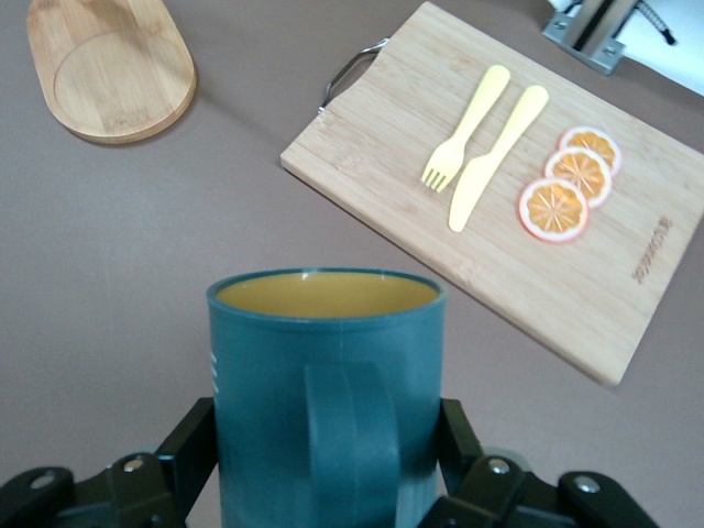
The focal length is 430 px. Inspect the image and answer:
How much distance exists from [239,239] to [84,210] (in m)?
0.138

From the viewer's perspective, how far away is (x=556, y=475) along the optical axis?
1.019 ft

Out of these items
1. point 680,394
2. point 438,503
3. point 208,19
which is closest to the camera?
point 438,503

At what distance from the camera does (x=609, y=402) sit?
32.9 cm

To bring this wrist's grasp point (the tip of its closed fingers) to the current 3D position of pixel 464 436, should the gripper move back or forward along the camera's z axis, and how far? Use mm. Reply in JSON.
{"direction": "back", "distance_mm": 37}

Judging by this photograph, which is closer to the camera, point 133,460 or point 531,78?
point 133,460

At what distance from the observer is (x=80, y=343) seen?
32.8 centimetres

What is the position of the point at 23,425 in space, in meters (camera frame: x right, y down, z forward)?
(-0.242, 0.114, 0.308)

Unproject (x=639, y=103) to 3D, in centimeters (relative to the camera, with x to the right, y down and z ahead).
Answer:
(28.5, -16.5, 42.3)

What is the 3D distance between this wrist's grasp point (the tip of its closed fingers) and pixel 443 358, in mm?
189

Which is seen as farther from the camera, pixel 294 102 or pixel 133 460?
pixel 294 102

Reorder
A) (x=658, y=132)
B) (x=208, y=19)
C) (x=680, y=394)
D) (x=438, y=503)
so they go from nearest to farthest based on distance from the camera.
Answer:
(x=438, y=503)
(x=680, y=394)
(x=658, y=132)
(x=208, y=19)

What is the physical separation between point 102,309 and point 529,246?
35.0 cm

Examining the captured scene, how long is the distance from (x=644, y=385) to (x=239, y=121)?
41.5cm

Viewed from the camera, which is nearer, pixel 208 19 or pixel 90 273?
pixel 90 273

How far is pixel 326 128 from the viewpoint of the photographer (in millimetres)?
382

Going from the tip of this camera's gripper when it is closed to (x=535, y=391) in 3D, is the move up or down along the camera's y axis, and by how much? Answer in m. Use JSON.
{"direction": "down", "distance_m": 0.033}

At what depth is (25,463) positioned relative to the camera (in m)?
0.300

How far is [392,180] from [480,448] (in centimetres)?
27.8

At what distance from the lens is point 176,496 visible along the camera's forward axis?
0.114 m

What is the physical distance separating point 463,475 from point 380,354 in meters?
0.041

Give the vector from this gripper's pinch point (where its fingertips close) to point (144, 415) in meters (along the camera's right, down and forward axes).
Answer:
(-0.146, 0.046, 0.149)

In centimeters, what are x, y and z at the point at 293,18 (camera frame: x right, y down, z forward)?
(-6.6, -26.4, 44.5)

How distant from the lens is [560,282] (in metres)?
0.344

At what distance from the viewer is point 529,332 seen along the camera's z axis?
338 mm

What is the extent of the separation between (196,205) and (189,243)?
0.036m

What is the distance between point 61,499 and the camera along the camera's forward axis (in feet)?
0.321
